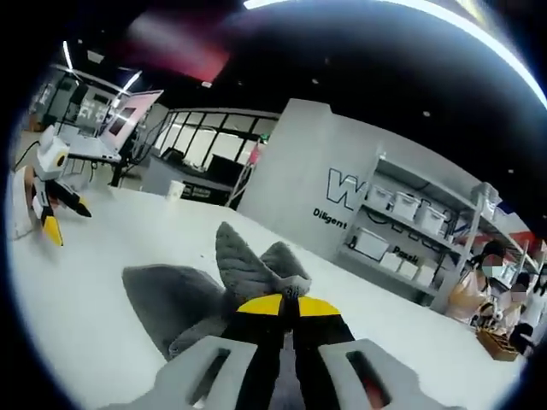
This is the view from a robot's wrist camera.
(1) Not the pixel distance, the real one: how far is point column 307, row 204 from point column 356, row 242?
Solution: I get 3.2 feet.
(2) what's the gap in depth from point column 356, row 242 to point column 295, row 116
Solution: Approximately 2.3 feet.
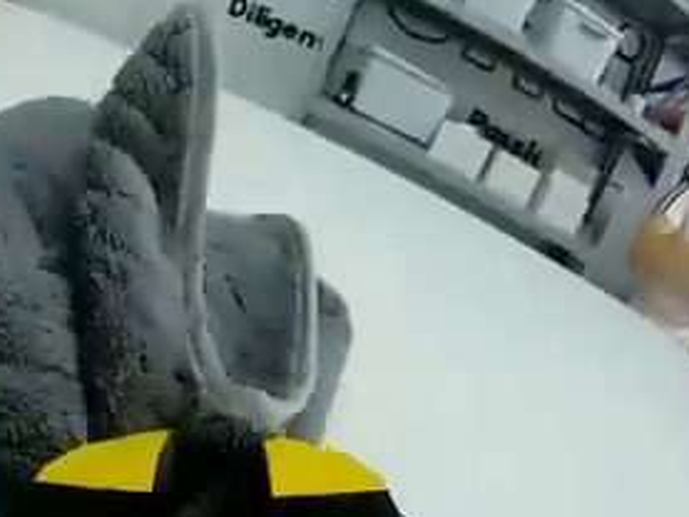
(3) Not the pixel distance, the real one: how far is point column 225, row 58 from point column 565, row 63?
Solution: I get 5.3 feet.
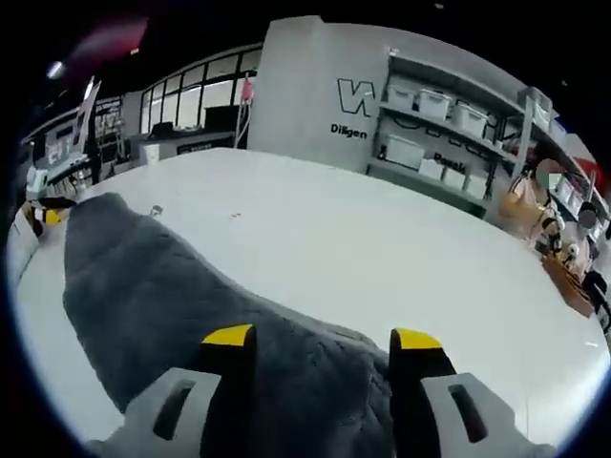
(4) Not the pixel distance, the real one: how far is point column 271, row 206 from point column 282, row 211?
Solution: I get 0.1 feet.
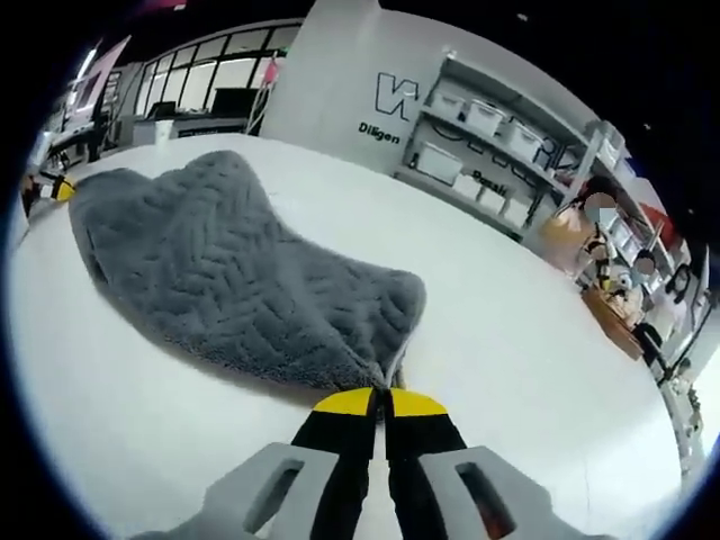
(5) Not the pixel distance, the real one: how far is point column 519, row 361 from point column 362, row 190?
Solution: I get 1.6 feet.
